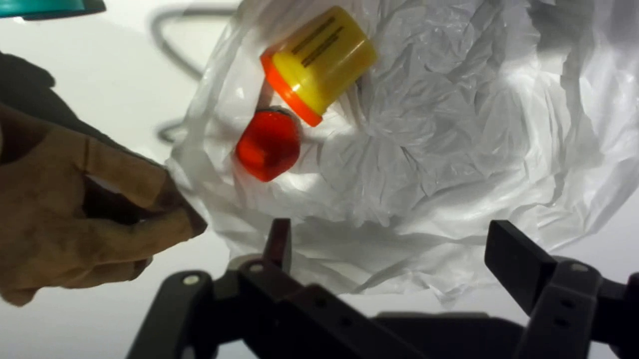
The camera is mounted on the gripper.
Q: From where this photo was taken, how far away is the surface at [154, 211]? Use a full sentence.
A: The image puts the surface at [154, 211] at a depth of 0.266 meters.
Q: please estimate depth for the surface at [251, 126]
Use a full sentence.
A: From the viewpoint of this photo, the surface at [251, 126] is 0.227 meters away.
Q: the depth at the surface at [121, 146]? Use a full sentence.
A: The surface at [121, 146] lies at roughly 0.273 meters from the camera.
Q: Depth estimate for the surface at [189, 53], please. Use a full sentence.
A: From where the picture was taken, the surface at [189, 53] is about 0.237 meters away.
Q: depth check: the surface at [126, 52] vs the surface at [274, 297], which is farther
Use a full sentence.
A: Of the surface at [126, 52] and the surface at [274, 297], the camera is farther from the surface at [126, 52].
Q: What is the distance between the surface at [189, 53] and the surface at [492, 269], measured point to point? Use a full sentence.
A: A string stretched from the surface at [189, 53] to the surface at [492, 269] would measure 0.214 meters.
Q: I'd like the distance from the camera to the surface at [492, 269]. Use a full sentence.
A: In this image, the depth of the surface at [492, 269] is roughly 0.155 meters.
